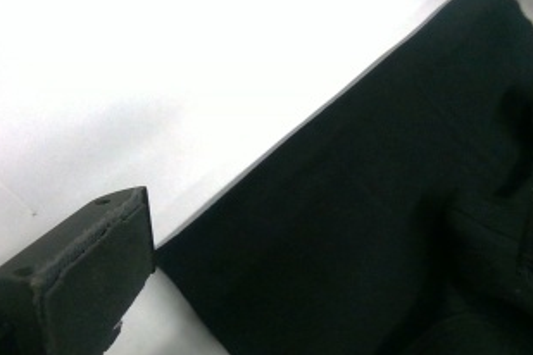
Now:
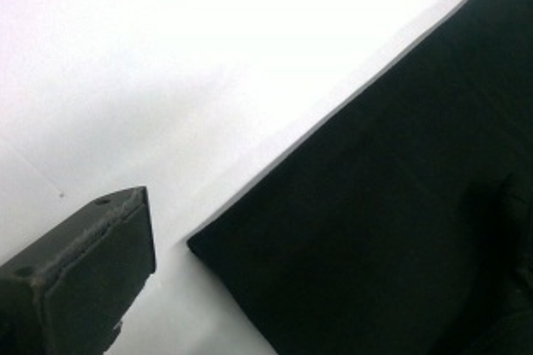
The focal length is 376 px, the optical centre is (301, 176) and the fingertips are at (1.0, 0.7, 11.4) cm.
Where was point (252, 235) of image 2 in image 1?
[211, 248]
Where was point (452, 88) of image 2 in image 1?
[409, 107]
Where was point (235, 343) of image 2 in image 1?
[195, 348]
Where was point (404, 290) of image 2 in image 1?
[353, 297]
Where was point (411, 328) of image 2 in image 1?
[358, 331]
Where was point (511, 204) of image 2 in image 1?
[454, 216]
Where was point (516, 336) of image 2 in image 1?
[455, 338]
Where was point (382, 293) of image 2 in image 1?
[332, 300]
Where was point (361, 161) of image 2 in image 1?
[317, 177]
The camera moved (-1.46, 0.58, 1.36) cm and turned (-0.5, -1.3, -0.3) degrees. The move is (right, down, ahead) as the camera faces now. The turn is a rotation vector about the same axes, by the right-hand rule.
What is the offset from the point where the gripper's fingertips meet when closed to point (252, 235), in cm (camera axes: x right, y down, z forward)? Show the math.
Same point in image 1: (211, 248)
Lens distortion: small
With the camera's turn undone = (211, 248) rotated by (0.5, 1.3, 0.3) degrees = (220, 244)
Disparity in x = 220 - 252 = -32 px
Pixels from centre = 220 - 301 = -81 px
Depth = (focal length * move right - pixels from centre * move ahead) / disparity = (376 * (-1.46) - (-81) * 1.36) / (-32) = (-548.96 - (-110.16)) / (-32) = -438.8 / (-32) = 13.7 cm
Right of the camera = (x - centre x) * depth / focal length = (252 - 301) * 13.7 / 376 = -1.8 cm
Down from the camera = (y - centre y) * depth / focal length = (235 - 176) * 13.7 / 376 = 2.1 cm
From the fingertips = (right, down, depth) - fingertips = (-1.8, 2.1, 13.7) - (1.0, 0.7, 11.4) = (-2.8, 1.4, 2.3) cm
Between the fingers? no
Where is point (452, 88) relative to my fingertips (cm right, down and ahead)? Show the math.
Same point in image 1: (409, 107)
Lens distortion: small
With the camera's turn undone = (409, 107) rotated by (0.5, 1.3, 0.3) degrees = (419, 104)
Disparity in x = 419 - 452 = -33 px
Pixels from centre = 419 - 301 = 118 px
Depth = (focal length * move right - pixels from centre * move ahead) / disparity = (376 * (-1.46) - 118 * 1.36) / (-33) = (-548.96 - 160.48) / (-33) = -709.44 / (-33) = 21.5 cm
Right of the camera = (x - centre x) * depth / focal length = (452 - 301) * 21.5 / 376 = 8.6 cm
Down from the camera = (y - centre y) * depth / focal length = (88 - 176) * 21.5 / 376 = -5.0 cm
From the fingertips = (right, down, depth) - fingertips = (8.6, -5.0, 21.5) - (1.0, 0.7, 11.4) = (7.6, -5.7, 10.1) cm
Between the fingers? no
